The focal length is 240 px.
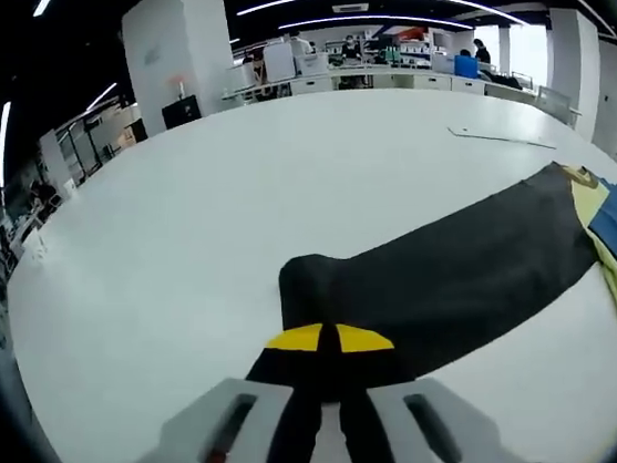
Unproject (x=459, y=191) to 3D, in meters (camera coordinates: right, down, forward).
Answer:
(0.161, -0.044, 0.213)

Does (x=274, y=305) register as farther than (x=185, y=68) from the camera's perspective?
No

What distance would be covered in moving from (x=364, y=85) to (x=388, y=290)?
180.76 inches

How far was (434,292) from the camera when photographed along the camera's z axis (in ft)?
0.437

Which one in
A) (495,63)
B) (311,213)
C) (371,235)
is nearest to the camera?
(371,235)

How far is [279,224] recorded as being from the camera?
0.729ft

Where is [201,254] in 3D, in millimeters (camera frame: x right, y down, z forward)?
(-104, 22, 210)

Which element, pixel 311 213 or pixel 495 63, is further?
pixel 495 63

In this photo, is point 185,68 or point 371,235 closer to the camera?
point 371,235

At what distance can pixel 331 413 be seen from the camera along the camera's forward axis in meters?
0.092

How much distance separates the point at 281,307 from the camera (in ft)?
0.490

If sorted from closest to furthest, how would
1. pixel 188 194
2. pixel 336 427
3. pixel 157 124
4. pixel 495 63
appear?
pixel 336 427 < pixel 188 194 < pixel 157 124 < pixel 495 63

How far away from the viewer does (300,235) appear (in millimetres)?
205

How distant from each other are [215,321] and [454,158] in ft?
1.104

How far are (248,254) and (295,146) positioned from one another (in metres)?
0.245

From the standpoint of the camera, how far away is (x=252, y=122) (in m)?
0.612

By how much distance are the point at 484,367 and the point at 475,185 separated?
0.669 ft

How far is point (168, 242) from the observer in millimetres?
238

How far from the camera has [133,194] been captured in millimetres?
408

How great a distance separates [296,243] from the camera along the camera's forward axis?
0.198 metres

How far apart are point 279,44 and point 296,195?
2014 mm

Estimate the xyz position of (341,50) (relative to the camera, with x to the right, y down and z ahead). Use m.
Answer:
(0.634, -3.913, 3.927)

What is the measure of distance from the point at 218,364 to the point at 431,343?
131 mm
